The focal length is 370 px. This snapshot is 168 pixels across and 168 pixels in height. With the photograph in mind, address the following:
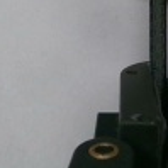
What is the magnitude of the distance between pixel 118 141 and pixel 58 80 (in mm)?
53

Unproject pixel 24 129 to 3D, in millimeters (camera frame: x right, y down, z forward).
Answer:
(-18, 14, 117)

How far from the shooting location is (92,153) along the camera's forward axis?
0.224 feet

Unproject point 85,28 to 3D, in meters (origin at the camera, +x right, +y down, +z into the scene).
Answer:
(0.001, -0.019, 0.125)

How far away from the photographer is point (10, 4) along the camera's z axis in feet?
0.439

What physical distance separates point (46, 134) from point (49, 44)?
0.030 metres

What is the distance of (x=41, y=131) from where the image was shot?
4.58 inches

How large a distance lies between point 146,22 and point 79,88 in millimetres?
32

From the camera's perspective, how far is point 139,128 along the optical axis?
7.2 centimetres

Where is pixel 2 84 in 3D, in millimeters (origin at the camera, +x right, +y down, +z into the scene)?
(-26, 0, 124)

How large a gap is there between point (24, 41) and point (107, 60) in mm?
30

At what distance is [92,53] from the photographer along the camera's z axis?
0.400 ft

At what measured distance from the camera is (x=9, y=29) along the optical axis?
0.130 metres

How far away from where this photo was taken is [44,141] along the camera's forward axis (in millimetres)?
115

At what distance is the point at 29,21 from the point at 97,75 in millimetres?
32

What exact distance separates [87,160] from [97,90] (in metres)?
0.052

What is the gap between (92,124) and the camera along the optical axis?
11.4 cm

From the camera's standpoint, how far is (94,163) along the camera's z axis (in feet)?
0.216
